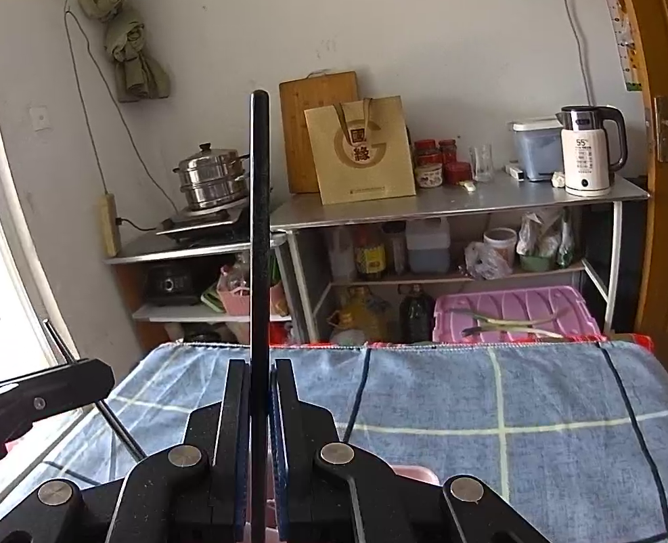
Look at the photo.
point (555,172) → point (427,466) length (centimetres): 106.6
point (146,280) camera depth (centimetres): 152.9
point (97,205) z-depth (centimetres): 134.1
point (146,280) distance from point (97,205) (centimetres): 36.2
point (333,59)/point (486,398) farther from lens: point (333,59)
